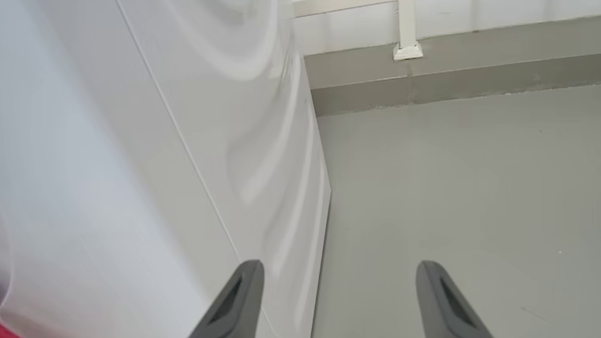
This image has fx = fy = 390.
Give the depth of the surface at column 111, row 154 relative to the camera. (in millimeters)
186mm.
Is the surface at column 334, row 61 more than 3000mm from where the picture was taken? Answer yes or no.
No.
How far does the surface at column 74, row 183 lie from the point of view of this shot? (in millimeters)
199mm.
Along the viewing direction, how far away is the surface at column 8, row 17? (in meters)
0.153m.
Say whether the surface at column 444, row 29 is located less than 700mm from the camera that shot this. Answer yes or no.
No.
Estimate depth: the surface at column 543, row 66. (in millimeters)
827mm.
